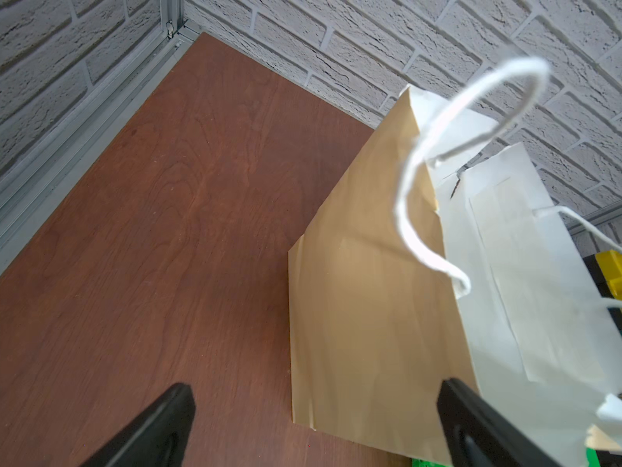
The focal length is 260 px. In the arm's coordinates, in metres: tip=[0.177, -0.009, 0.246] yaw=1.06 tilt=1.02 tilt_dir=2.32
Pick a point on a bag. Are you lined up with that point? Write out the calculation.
Bag: at (385, 334)
Spot straight below the gripper: (224, 385)
Gap right in the image: about 0.072 m
Gap up in the image: about 0.028 m
Image right, in the arm's axes = (cos(yaw), sin(yaw)) = (cos(1.06), sin(1.06)) = (0.489, 0.872)
Image up, in the arm's axes = (-sin(yaw), cos(yaw)) = (-0.872, 0.489)
Move = gap right * image right + gap up * image up = 0.072 * (0.489, 0.872) + 0.028 * (-0.872, 0.489) = (0.011, 0.076) m
New position = tip + move = (0.177, -0.009) + (0.011, 0.076) = (0.188, 0.067) m
Length of the move = sqrt(0.011^2 + 0.076^2) = 0.077 m
Lined up (within 0.02 m)? 0.077 >= 0.02, so no
